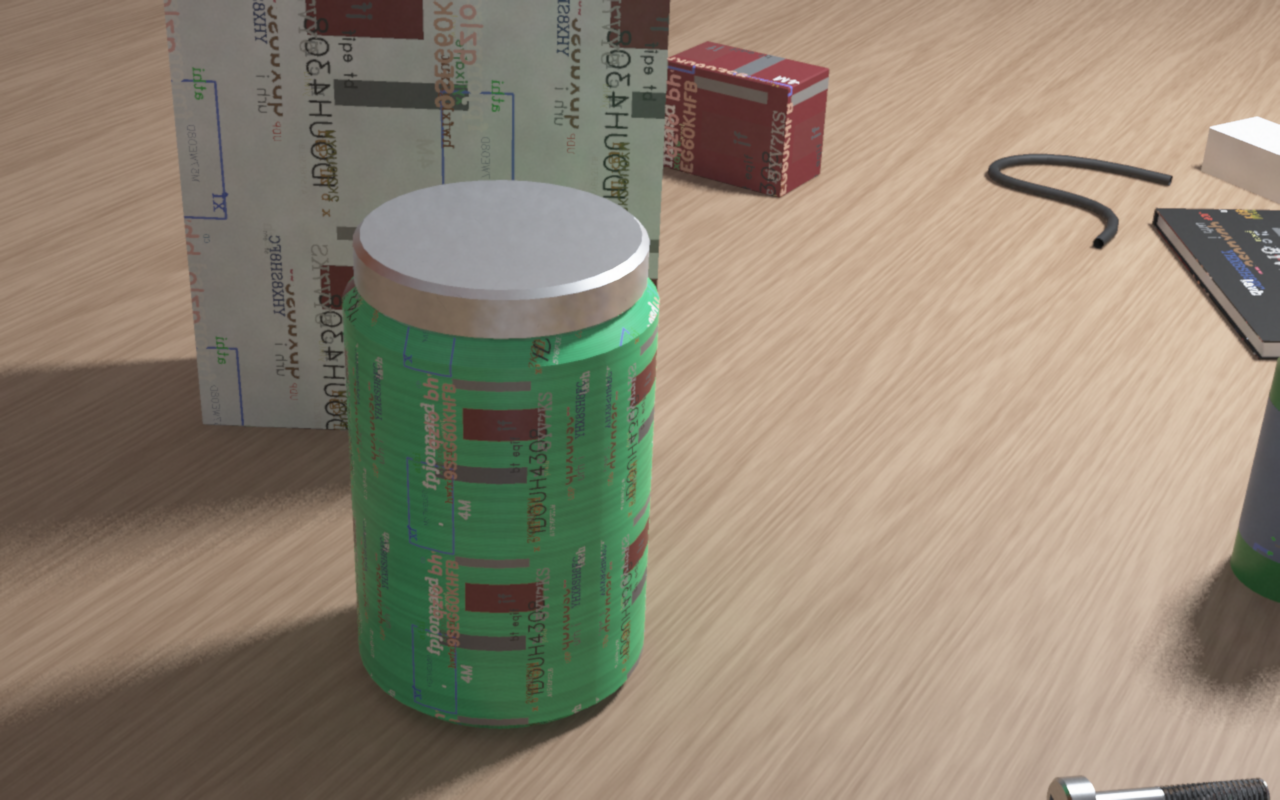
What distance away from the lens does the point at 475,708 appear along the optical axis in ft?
1.671

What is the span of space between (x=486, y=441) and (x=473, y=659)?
0.072 m

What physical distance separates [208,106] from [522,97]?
0.111m

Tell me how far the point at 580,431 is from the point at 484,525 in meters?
0.038

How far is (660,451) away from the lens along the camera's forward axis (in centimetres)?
67.0

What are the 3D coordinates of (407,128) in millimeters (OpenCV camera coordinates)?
(-82, -96, 616)

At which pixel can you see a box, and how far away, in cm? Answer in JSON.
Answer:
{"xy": [744, 118], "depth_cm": 90.1}

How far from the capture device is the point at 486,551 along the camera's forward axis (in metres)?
0.484

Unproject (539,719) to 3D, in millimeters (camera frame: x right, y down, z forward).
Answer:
(-30, 94, 514)

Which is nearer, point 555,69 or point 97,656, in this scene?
point 97,656

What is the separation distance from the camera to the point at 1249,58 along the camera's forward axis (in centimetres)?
116.2

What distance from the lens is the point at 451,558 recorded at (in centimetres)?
48.6

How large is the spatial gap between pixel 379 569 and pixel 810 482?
0.205 metres

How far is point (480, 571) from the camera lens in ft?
1.597

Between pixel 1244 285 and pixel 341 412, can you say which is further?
pixel 1244 285

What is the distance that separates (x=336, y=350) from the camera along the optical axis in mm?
658

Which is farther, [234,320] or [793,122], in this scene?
[793,122]

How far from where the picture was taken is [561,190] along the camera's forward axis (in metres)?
0.515
